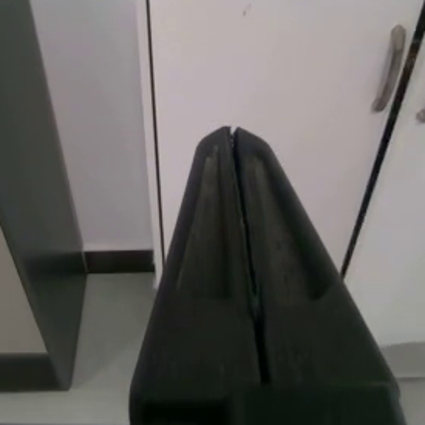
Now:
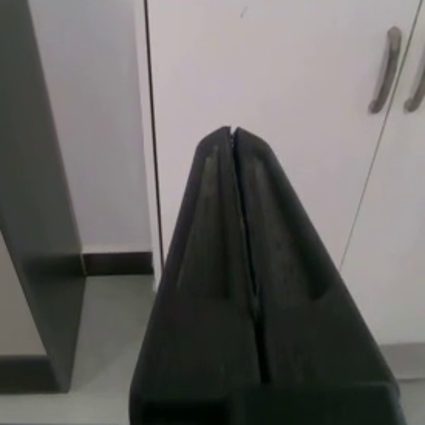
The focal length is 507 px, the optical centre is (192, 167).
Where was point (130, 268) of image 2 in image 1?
[131, 265]
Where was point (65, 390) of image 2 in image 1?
[66, 387]
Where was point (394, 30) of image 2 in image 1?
[398, 28]
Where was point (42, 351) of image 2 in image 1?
[43, 349]
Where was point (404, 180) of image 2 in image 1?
[406, 179]
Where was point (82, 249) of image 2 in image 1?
[83, 247]
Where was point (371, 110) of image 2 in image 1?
[374, 108]
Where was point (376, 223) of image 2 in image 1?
[378, 222]
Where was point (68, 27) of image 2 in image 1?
[70, 24]
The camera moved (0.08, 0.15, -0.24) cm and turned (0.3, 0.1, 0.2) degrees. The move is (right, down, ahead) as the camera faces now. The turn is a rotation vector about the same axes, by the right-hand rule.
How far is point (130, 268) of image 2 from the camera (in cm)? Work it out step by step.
Match in image 1: (131, 265)
Lens distortion: small
With the camera's turn undone = (131, 265) rotated by (-0.3, -0.1, -0.2) degrees = (130, 268)
Shift in x = 130 - 130 = 0 px, too small to triangulate
Estimated depth ~ 101.3 cm
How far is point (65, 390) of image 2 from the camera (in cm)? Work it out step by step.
Match in image 1: (66, 387)
Lens distortion: small
With the camera's turn undone = (66, 387) rotated by (-0.3, -0.1, -0.2) degrees = (66, 391)
Shift in x = 66 - 65 = 1 px, too small to triangulate
Estimated depth ~ 85.1 cm
